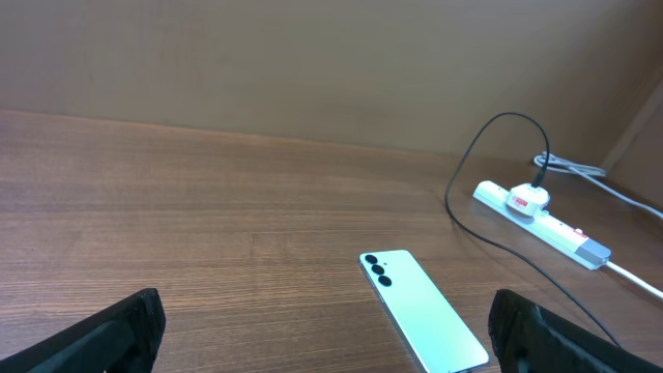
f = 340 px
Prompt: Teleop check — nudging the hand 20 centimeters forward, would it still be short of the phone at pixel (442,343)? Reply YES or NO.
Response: NO.

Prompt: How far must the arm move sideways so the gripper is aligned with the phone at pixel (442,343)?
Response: Right by 3.9 inches.

